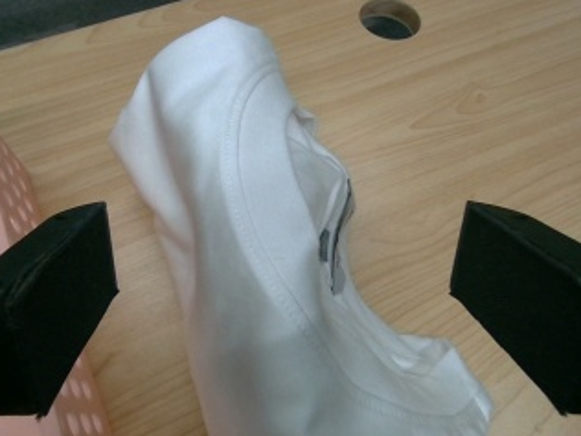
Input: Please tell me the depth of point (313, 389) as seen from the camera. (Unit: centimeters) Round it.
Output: Depth: 12 centimeters.
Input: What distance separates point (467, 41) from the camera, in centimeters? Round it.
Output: The camera is 33 centimeters from point (467, 41).
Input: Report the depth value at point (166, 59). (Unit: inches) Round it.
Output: The depth is 7 inches.
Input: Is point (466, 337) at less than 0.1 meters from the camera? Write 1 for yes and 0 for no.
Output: 0
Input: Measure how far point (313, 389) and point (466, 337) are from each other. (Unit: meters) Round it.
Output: It comes to 0.14 meters.
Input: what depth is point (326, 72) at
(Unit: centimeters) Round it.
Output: Roughly 30 centimeters from the viewpoint.
